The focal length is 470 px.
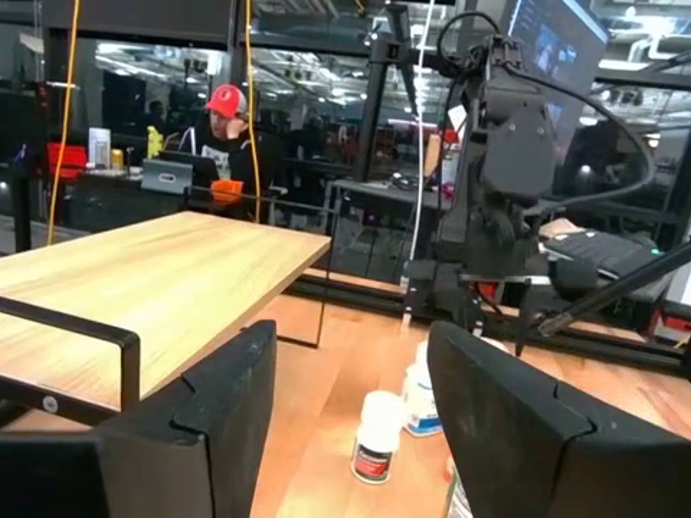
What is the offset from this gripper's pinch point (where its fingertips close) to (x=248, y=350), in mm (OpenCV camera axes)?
(-20, -3, -24)

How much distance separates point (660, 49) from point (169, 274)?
11.527ft

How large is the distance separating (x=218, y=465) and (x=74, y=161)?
8.177 feet

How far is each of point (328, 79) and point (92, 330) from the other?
3.171 metres

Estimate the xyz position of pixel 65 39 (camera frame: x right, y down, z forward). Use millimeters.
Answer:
(-1823, -1429, 2894)

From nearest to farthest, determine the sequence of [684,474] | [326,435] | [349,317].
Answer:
1. [684,474]
2. [326,435]
3. [349,317]

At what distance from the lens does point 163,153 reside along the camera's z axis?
83.63 inches

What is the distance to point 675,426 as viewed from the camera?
54.8cm

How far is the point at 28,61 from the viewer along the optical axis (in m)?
2.996

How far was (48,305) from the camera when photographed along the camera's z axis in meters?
0.266

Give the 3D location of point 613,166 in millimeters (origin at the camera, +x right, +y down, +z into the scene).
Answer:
(1712, -595, 3107)

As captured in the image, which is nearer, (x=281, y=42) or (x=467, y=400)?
(x=467, y=400)

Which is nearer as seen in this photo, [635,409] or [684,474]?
[684,474]

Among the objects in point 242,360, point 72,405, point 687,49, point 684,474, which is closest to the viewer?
point 684,474

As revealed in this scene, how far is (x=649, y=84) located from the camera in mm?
2964

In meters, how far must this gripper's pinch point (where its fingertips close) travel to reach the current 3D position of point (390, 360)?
0.499

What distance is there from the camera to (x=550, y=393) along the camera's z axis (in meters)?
0.071

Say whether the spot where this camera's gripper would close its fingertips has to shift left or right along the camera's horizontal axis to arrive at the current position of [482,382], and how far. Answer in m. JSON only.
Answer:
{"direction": "right", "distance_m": 0.021}

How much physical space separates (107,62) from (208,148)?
4.663ft

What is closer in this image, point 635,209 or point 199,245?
point 199,245

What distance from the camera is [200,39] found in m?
2.941

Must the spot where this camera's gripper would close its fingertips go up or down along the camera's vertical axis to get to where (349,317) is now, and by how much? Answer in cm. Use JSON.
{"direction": "down", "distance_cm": 6.8}

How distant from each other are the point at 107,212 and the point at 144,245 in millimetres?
2301

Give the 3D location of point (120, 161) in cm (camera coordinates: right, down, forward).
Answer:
(-115.2, -49.6, 229.6)

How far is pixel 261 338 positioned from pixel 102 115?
3645mm

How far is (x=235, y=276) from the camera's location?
375 millimetres

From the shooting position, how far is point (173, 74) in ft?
10.115
